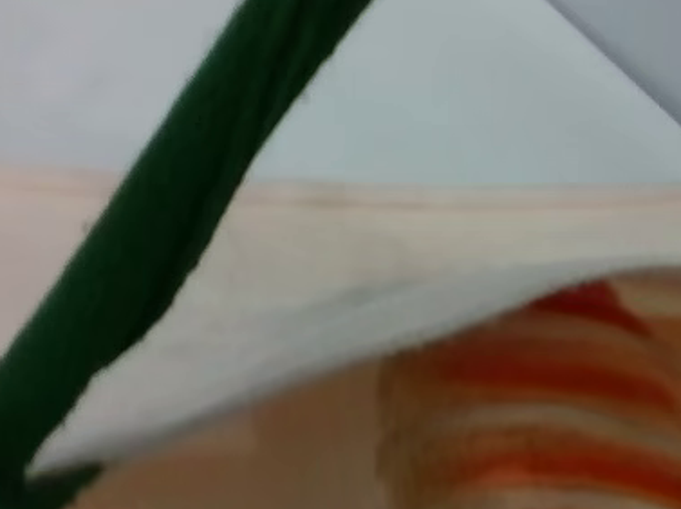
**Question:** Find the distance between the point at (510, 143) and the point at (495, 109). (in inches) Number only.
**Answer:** 1.0

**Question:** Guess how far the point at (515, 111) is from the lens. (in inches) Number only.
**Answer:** 20.0

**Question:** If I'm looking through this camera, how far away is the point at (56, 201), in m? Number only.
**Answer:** 0.425

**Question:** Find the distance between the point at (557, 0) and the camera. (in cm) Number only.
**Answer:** 59.1

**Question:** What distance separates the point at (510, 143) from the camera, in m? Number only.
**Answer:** 0.487

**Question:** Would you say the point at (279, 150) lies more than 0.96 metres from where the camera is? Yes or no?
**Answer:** no

